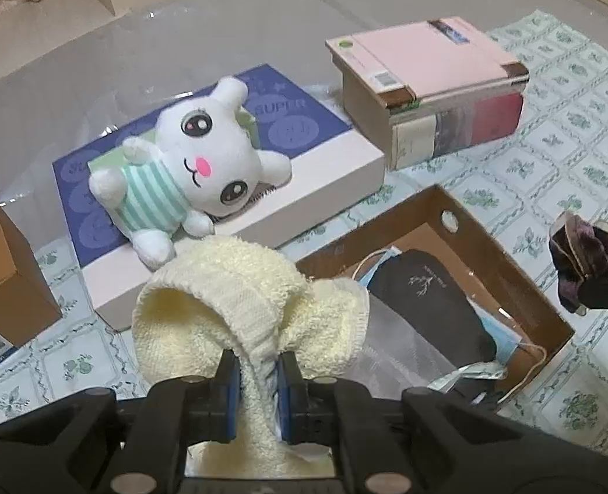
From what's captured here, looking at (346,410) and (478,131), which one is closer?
(346,410)

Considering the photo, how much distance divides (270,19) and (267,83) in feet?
1.141

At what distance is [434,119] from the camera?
1.684 feet

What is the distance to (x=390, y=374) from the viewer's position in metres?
0.349

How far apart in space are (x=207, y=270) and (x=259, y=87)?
0.498 m

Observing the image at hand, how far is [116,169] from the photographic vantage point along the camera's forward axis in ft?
1.193

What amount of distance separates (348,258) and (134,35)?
2.535ft

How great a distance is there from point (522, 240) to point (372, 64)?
0.935 feet

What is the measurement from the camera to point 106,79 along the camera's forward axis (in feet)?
2.438

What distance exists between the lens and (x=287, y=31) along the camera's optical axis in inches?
31.14

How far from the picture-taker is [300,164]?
1.587 ft

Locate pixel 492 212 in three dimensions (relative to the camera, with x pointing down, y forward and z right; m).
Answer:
(-0.043, 0.496, 0.231)

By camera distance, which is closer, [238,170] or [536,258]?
[238,170]

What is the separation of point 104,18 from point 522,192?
1.085 m

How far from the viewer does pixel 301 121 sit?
530 mm

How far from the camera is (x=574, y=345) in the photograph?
39.2 centimetres

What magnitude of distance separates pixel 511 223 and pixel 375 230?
18.6cm

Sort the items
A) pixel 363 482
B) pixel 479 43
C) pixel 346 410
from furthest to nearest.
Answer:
pixel 479 43, pixel 346 410, pixel 363 482

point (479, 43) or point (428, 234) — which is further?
point (479, 43)

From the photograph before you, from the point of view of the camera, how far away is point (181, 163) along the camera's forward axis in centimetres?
38.3

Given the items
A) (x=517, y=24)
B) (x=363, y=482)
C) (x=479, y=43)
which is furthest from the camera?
(x=517, y=24)

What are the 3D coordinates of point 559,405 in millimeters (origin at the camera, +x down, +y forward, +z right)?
(154, 358, 259)

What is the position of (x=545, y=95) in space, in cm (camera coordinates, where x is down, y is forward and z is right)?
(-26.1, 64.0, 42.6)
